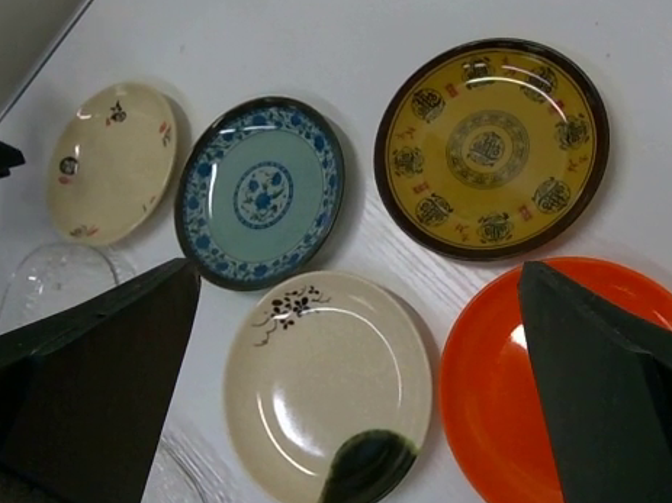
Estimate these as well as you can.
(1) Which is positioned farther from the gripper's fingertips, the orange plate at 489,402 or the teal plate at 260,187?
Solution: The teal plate.
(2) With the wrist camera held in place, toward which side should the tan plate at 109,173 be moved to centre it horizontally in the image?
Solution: Right.
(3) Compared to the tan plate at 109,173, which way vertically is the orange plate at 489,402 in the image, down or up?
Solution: Down.
